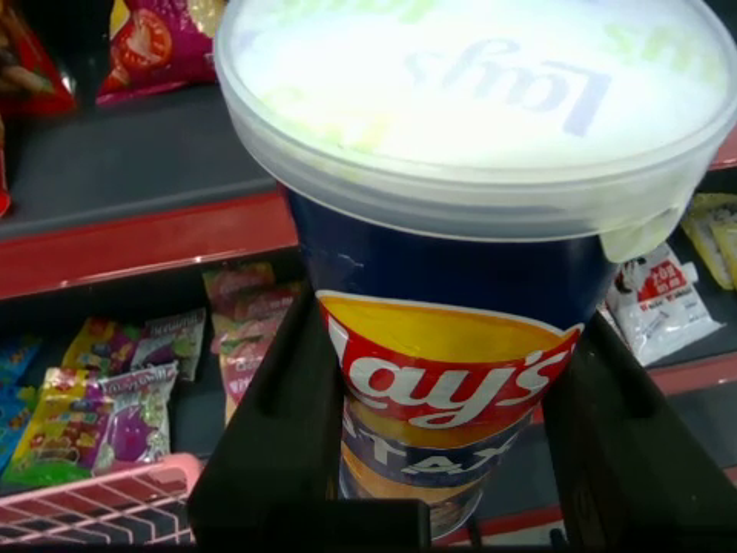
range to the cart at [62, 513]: 486 mm
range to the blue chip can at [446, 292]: 60 mm
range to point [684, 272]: 696 mm
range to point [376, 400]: 85 mm
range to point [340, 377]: 88 mm
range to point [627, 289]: 687 mm
